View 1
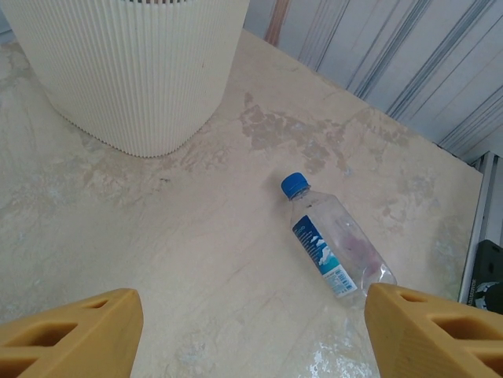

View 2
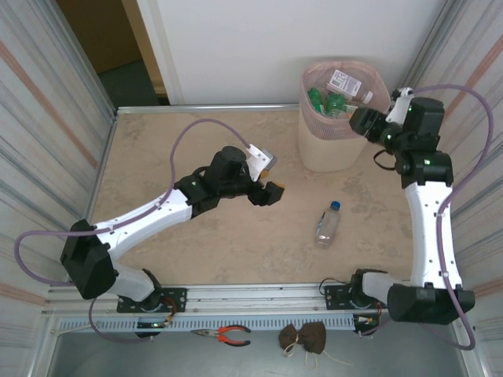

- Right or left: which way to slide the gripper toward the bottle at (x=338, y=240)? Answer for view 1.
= right
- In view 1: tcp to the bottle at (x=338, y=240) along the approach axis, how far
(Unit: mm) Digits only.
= 196
